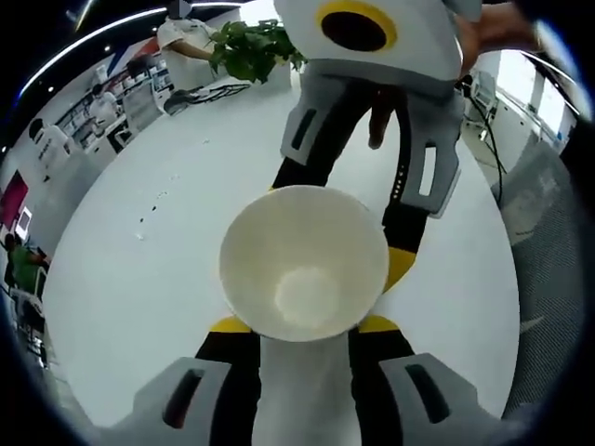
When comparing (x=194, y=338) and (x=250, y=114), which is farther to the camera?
(x=250, y=114)

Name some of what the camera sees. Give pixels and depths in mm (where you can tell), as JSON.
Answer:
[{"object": "white paper cup", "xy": [303, 265], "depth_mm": 107}, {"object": "green plant", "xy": [251, 46]}, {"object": "round white table", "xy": [139, 279], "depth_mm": 195}]

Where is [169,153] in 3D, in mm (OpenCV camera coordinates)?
(-331, -170, 387)

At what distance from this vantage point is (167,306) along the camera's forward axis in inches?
6.89

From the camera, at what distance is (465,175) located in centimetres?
26.4

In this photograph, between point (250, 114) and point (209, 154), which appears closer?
point (209, 154)

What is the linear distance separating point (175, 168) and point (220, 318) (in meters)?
0.325

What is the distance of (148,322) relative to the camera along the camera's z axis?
160 millimetres

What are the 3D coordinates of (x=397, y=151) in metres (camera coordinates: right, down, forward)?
(0.168, -0.124, 0.303)

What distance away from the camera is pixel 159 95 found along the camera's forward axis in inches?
71.77

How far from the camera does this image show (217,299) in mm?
181

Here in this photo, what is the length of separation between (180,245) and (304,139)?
0.214m

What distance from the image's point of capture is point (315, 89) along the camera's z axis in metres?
0.096

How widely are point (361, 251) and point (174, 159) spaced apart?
0.450 meters

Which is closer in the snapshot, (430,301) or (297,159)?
(297,159)

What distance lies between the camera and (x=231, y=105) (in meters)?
0.528

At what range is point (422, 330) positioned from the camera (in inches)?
5.66

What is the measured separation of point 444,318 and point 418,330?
35mm
